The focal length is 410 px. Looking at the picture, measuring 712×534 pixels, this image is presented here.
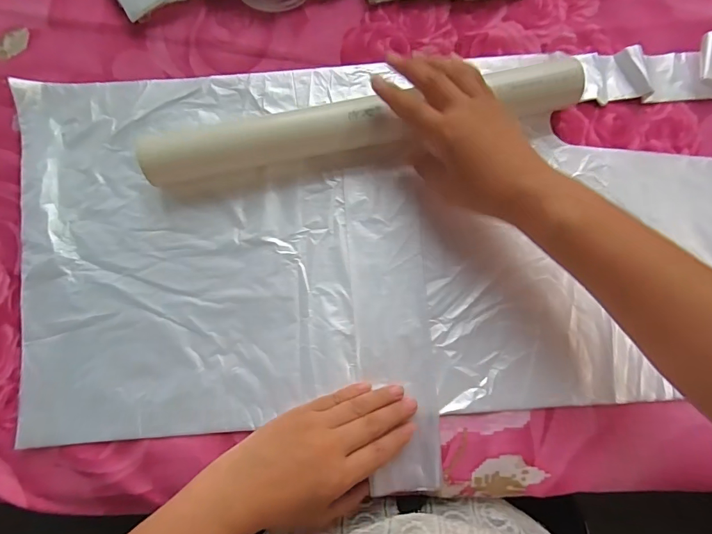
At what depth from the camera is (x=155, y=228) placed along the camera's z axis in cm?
34.6

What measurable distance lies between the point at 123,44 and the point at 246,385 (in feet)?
1.050

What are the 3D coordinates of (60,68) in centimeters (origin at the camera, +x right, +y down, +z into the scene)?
(-25.9, -17.4, 35.6)

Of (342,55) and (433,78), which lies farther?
(342,55)

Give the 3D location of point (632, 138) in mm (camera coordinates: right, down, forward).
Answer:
(244, -113, 359)

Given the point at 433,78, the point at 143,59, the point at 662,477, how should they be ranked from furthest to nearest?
the point at 143,59, the point at 662,477, the point at 433,78

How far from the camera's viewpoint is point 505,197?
0.279 meters

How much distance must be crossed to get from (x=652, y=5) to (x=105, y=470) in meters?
0.621

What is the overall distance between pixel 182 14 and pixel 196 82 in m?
0.065

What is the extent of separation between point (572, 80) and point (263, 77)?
25.8 centimetres

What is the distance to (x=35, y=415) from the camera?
31.9cm

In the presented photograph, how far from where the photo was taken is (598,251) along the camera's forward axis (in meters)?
0.253

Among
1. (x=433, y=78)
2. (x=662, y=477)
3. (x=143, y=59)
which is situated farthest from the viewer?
(x=143, y=59)

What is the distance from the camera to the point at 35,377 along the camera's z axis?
0.321m

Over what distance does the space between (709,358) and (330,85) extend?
33.3 centimetres

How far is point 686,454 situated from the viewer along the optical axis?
1.054ft

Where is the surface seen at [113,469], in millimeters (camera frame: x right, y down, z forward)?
(-194, 162, 325)

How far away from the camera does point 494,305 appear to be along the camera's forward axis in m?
0.337

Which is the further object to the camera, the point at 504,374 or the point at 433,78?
the point at 504,374

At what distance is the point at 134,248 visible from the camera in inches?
13.33

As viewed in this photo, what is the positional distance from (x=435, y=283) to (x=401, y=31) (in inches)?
9.04

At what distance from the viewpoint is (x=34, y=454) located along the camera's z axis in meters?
0.325

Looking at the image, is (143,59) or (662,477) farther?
(143,59)
